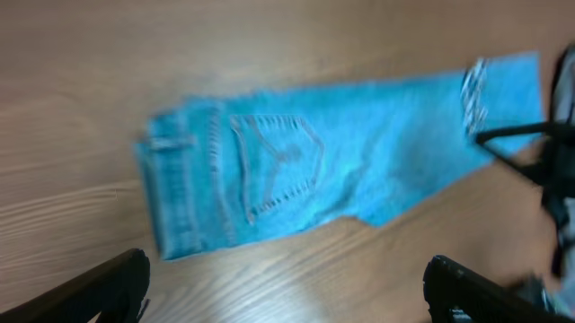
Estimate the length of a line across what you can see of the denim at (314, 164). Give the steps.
Physical size ≈ 21.3 cm
Opposite edges: (302, 88), (324, 224)
Apparent size = sqrt((324 - 302)^2 + (224 - 88)^2) = 138 px
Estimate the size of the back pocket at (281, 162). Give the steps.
Physical size ≈ 13.3 cm
Opposite edges: (274, 115), (287, 202)
Apparent size = sqrt((287 - 274)^2 + (202 - 115)^2) = 88 px
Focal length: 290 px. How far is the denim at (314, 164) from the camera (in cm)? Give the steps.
Distance from the camera = focal length * physical size / apparent size = 290 * 21.3 / 138 = 44.8 cm
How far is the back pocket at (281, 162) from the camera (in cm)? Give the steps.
Distance from the camera = focal length * physical size / apparent size = 290 * 13.3 / 88 = 43.8 cm
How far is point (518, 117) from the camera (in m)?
0.599
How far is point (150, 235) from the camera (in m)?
0.392
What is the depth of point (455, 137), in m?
0.546
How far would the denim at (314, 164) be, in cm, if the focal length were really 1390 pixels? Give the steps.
Distance from the camera = focal length * physical size / apparent size = 1390 * 21.3 / 138 = 214.5 cm
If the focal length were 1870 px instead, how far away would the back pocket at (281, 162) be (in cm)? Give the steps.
Distance from the camera = focal length * physical size / apparent size = 1870 * 13.3 / 88 = 282.6 cm
